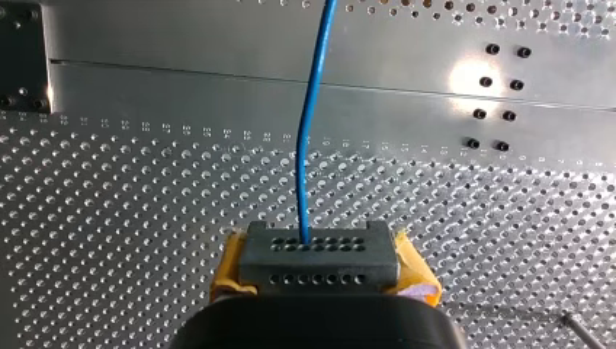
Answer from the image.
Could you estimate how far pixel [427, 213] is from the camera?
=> 46.4 cm from the camera.
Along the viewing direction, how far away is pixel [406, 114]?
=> The depth is 43.2 cm.
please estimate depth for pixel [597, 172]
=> 45.1 cm from the camera.
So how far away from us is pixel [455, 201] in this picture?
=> 46.1 cm, roughly.
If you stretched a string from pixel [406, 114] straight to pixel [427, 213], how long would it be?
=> Just about 10.9 cm.
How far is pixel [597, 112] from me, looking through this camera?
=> It's 43.2 cm away.
